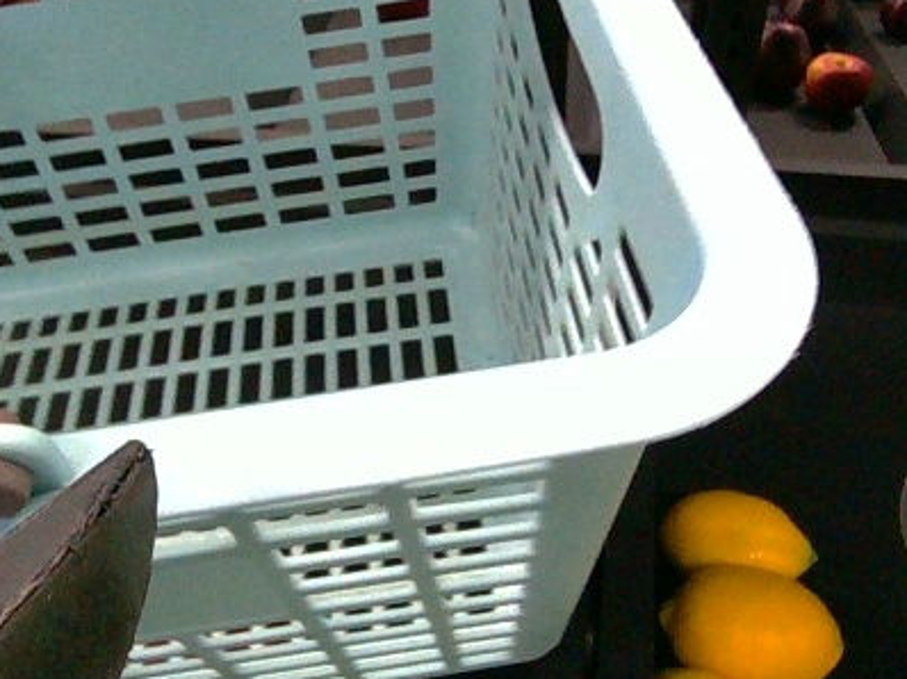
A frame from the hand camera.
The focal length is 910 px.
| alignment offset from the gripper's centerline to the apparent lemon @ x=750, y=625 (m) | right 0.148, down 0.330 |
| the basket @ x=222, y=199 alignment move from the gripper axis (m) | left 0.115, down 0.107 |
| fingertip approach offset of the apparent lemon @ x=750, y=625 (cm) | 24.7 |
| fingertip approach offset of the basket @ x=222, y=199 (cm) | 30.1 |
